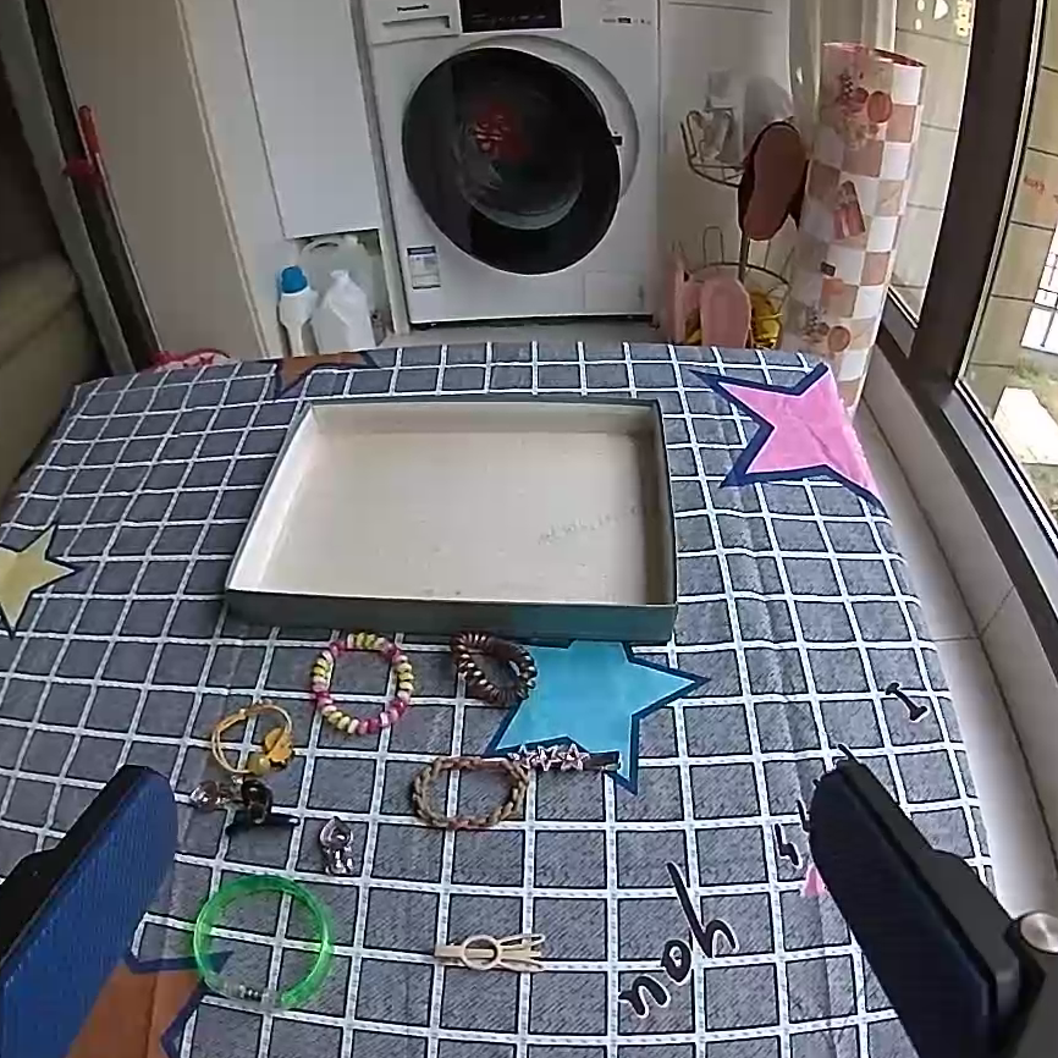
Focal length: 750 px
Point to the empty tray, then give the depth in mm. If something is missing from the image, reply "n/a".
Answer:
(638,622), 448 millimetres
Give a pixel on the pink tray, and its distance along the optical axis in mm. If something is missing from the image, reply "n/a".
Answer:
n/a
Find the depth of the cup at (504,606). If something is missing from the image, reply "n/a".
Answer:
n/a
